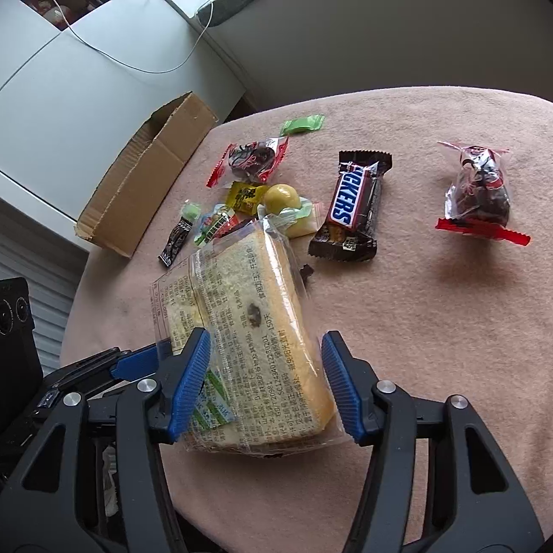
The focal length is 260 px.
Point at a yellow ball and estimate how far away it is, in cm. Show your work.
Pixel: (281, 196)
Opposite edges: (264, 203), (297, 193)
Apparent size = √((297 - 264)² + (203 - 193)²) = 34 px
Physical size ≈ 2.4 cm
Depth = focal length × physical size / apparent size = 260 × 2.4 / 34 = 18.4 cm
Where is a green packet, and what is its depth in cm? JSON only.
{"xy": [312, 121], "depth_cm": 22.4}
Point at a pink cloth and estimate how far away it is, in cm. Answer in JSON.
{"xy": [418, 333], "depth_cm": 11.3}
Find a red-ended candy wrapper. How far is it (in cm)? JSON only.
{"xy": [477, 198], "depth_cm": 9.3}
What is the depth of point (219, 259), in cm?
13.7
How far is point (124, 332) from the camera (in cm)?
24.6
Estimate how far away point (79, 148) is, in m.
0.389
